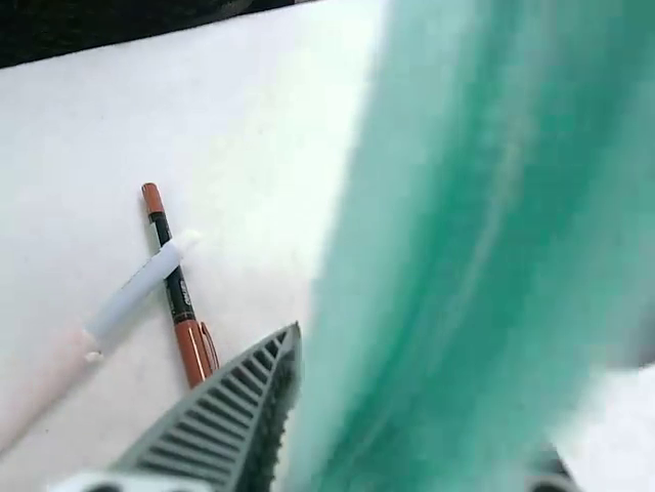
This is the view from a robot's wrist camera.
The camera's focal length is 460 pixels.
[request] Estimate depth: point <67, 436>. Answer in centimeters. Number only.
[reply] 20.1
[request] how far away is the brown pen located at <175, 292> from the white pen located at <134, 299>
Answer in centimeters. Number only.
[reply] 2.0
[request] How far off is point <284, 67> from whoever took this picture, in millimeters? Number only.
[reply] 309
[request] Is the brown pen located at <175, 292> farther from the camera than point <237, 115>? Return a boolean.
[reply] False
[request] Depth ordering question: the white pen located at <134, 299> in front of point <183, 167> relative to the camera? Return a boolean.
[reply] True
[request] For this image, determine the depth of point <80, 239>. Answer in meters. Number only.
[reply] 0.247
